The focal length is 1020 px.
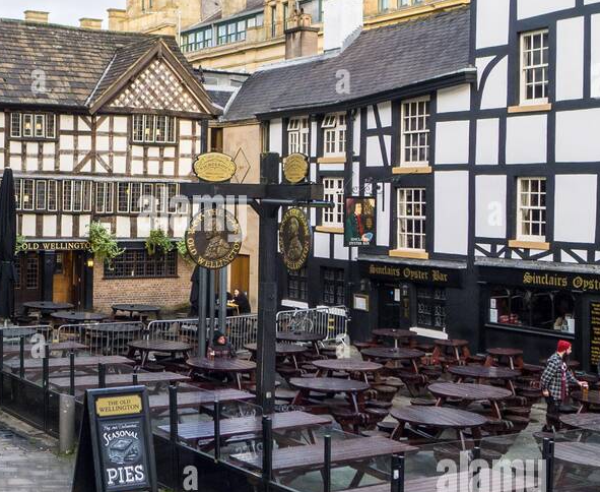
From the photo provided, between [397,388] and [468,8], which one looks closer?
[397,388]

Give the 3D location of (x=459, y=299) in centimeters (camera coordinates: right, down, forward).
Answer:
(393, 133, 2606)

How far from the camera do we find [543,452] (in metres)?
10.6

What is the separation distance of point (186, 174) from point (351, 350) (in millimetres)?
13243

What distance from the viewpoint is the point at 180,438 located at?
40.4 ft

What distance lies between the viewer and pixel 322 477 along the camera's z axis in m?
10.4

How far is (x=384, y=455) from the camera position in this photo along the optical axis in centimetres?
1157

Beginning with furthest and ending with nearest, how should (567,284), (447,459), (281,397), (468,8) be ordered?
1. (468,8)
2. (567,284)
3. (281,397)
4. (447,459)

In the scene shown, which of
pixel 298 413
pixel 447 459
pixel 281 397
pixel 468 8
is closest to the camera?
pixel 447 459

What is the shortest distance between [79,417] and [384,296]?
15.5 meters

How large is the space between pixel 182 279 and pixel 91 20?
33384 mm

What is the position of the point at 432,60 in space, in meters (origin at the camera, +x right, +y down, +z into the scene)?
(3.53, -4.97, 28.13)

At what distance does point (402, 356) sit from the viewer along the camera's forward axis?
2086cm

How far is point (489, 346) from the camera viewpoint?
2527cm

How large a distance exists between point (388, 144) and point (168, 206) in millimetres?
10487

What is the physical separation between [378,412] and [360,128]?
15.2m

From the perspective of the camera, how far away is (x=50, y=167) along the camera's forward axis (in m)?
35.0

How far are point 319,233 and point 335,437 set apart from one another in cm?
1993

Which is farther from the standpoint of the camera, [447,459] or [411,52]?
[411,52]

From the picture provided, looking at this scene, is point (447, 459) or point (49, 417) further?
point (49, 417)

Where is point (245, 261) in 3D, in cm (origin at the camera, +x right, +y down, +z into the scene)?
(-208, 59, 3837)

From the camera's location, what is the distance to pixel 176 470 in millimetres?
12274

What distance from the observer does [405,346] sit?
24.4 metres
